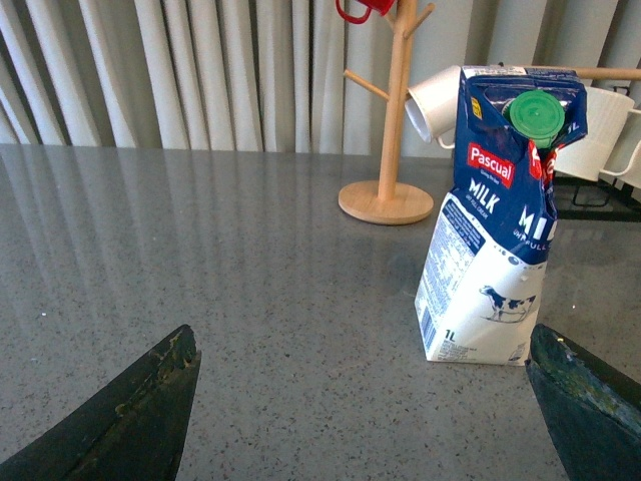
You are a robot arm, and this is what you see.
How far from the surface at (518, 156) is the surface at (142, 133) in m? Digits only.
Answer: 0.723
How far away from the viewer does the carton sit in m? Digits only.
Answer: 0.246
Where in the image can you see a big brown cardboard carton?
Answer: Not in the image.
